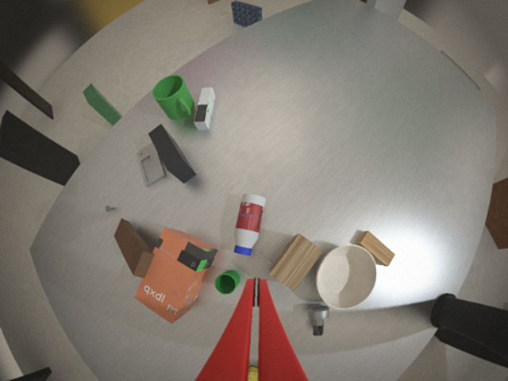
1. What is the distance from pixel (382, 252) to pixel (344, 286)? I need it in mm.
98
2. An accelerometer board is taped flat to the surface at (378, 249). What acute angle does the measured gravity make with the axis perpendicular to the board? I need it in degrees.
0
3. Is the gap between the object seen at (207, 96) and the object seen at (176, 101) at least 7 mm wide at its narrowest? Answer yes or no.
yes
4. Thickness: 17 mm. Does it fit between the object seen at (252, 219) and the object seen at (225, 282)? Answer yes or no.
yes
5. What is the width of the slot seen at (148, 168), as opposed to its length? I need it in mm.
25
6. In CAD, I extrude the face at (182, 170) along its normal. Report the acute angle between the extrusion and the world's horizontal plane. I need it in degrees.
0
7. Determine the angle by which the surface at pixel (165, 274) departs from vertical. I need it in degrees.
90
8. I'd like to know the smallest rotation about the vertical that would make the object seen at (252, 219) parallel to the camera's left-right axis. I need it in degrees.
78
